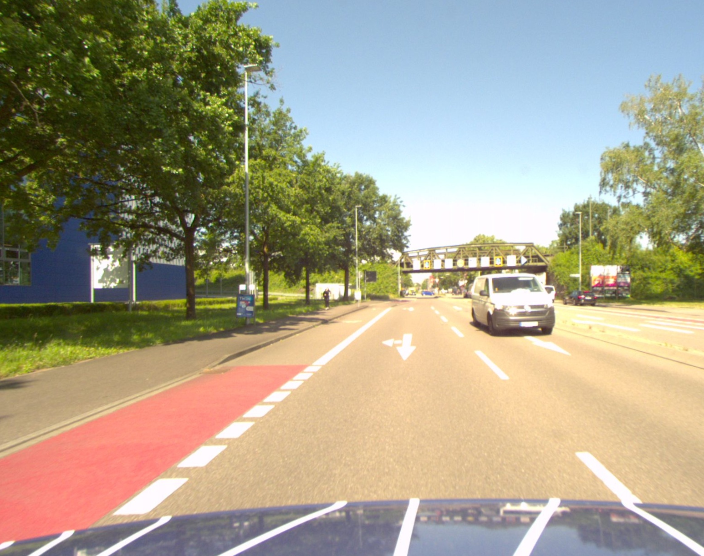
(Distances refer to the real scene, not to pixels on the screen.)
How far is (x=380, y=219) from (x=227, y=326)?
33.0m

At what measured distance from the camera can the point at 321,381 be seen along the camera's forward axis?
7.62 metres

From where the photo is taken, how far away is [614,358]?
8035 millimetres

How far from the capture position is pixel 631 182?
30.5 metres

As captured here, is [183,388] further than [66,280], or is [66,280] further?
[66,280]

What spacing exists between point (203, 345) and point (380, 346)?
5.03 metres

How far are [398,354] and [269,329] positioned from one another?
778 centimetres

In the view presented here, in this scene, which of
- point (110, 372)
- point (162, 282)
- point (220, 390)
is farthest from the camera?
point (162, 282)

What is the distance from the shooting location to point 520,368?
7.66 meters

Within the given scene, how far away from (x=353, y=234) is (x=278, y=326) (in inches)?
1330

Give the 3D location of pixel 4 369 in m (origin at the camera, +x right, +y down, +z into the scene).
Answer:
(-6.19, 1.69, 8.61)

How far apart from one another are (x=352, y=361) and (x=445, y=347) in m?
2.86

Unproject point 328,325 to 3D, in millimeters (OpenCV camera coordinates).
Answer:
(-910, 2203, 19507)

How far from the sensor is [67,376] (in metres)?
8.50

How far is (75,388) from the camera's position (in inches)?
306

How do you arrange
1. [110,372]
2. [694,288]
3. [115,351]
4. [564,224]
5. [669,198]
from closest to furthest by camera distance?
[110,372]
[115,351]
[669,198]
[694,288]
[564,224]

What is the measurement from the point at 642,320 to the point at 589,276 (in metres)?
33.3

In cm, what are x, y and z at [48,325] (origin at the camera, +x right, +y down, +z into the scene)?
(-1157, 188, 1823)

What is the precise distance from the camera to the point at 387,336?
14.2 meters

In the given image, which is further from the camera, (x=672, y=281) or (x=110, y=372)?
(x=672, y=281)

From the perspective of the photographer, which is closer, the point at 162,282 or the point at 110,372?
the point at 110,372

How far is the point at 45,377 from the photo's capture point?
8.45m

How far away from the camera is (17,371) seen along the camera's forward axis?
842 cm
